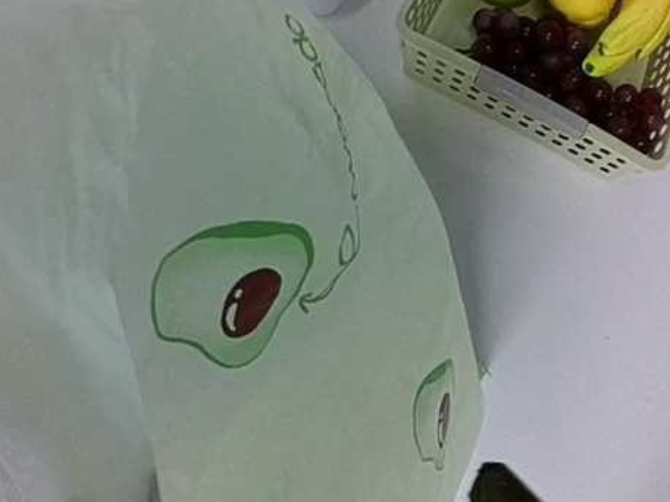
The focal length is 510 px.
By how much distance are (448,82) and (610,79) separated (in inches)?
6.03

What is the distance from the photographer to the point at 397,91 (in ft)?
1.274

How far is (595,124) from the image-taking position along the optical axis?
1.057 feet

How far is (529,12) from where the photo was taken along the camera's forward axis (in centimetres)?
38.0

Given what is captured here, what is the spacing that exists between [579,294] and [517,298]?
0.170 feet

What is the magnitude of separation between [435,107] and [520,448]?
0.897 feet

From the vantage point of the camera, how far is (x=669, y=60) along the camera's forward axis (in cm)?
32.9

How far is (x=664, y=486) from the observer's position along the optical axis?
33.4cm

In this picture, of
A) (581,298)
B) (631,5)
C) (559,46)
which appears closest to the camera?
(631,5)

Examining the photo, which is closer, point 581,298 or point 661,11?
point 661,11

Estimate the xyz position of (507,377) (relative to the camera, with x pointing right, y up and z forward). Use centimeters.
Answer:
(13.0, -9.5, 35.7)

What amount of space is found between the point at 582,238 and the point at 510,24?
0.172m

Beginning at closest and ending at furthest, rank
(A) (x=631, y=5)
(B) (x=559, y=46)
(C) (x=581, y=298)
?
1. (A) (x=631, y=5)
2. (B) (x=559, y=46)
3. (C) (x=581, y=298)

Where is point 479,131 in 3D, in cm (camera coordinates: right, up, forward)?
(11.4, 9.4, 38.0)

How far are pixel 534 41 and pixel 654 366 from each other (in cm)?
27.1

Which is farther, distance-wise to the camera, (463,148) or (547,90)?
(463,148)

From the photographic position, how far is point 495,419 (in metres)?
0.354

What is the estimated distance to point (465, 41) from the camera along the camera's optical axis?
0.385 m

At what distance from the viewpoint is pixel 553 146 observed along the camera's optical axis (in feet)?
1.191

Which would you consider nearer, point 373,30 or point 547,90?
point 547,90

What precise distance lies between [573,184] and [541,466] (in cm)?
22.2

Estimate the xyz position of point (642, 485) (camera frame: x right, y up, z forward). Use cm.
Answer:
(25.7, -19.5, 33.6)

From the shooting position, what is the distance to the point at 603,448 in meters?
0.344
